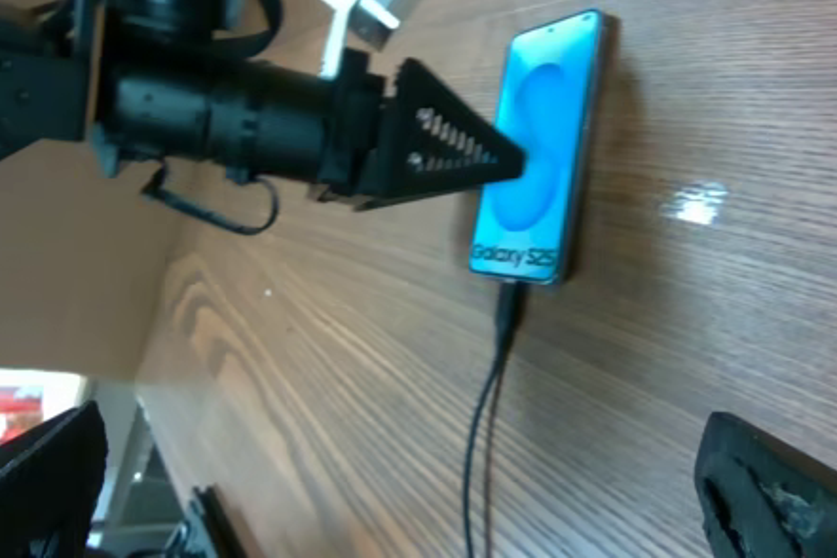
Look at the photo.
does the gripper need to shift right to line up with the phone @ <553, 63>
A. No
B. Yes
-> B
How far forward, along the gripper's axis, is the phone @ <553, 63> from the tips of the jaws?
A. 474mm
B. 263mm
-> B
